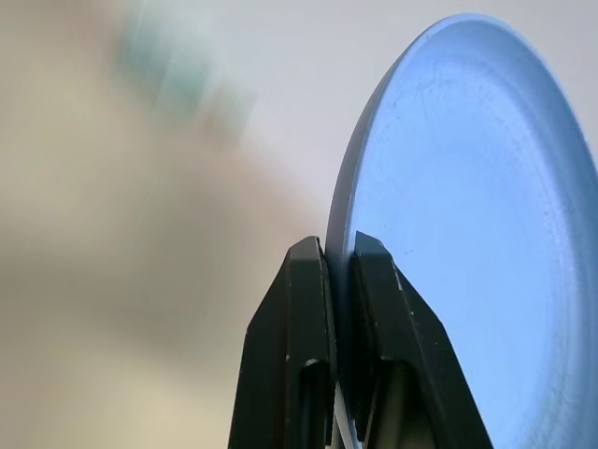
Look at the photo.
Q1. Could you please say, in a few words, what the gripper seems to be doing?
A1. Holding a plate by its rim

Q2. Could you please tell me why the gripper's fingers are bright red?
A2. The gripper's fingers are actually black, not bright red.

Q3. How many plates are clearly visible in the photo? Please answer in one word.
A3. One

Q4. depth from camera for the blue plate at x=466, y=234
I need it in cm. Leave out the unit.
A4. 15.3

